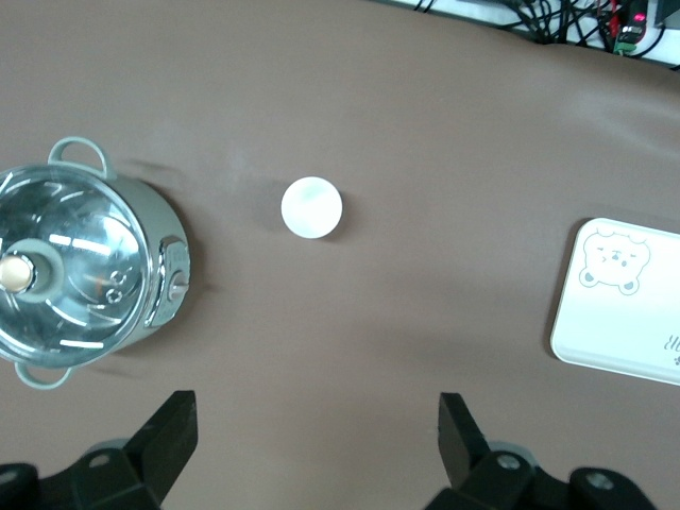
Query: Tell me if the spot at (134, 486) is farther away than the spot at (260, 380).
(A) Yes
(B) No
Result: B
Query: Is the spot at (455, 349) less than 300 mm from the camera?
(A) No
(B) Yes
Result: A
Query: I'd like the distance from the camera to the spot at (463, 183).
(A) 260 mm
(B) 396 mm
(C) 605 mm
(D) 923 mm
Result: C
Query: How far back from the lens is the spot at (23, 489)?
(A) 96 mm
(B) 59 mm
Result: A
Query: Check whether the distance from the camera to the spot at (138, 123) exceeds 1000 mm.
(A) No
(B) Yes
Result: A
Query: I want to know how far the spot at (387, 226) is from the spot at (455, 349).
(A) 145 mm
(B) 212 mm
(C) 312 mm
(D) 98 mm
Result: B
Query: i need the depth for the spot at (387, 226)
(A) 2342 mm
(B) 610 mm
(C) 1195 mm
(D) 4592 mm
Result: B
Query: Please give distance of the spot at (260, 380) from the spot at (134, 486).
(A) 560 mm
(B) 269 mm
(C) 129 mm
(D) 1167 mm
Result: A
